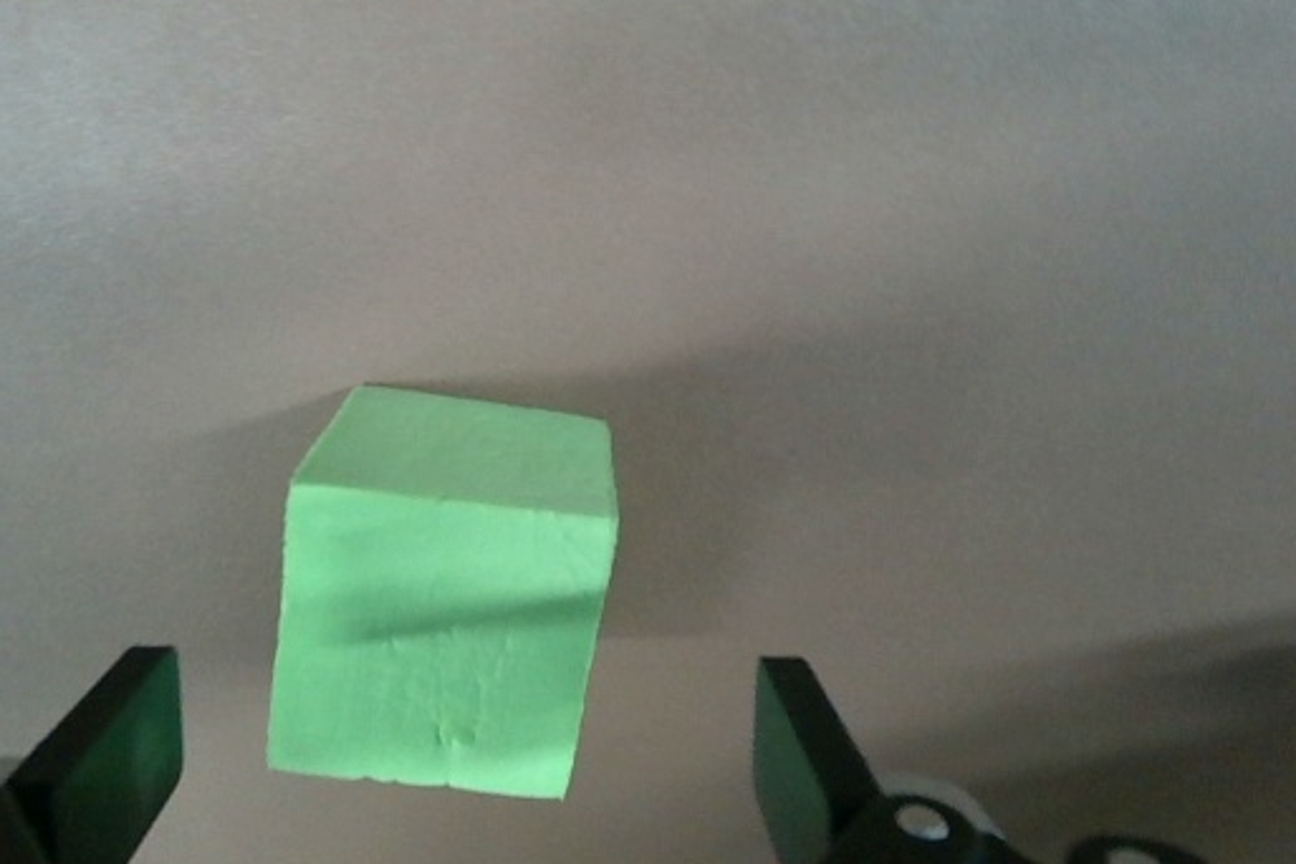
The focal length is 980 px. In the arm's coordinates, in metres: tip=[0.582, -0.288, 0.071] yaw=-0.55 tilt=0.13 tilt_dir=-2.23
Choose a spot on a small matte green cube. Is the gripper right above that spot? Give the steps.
Small matte green cube: at (448, 592)
Spot straight below the gripper: (476, 649)
Error right in the picture ≈ -0.004 m
Error up in the picture ≈ 0.013 m
Picture right, in the arm's axes = (cos(yaw), sin(yaw)) = (cos(-0.55), sin(-0.55)) = (0.853, -0.523)
Picture up, in the arm's axes = (-sin(yaw), cos(yaw)) = (0.523, 0.853)
Move = error right × picture right + error up × picture up = -0.004 × (0.853, -0.523) + 0.013 × (0.523, 0.853) = (0.003, 0.013) m
Goal = tip + move = (0.582, -0.288) + (0.003, 0.013) = (0.585, -0.275) m
Length of the move = √(0.003² + 0.013²) = 0.013 m
Lined up (within 0.02 m)? 0.013 < 0.02, so yes
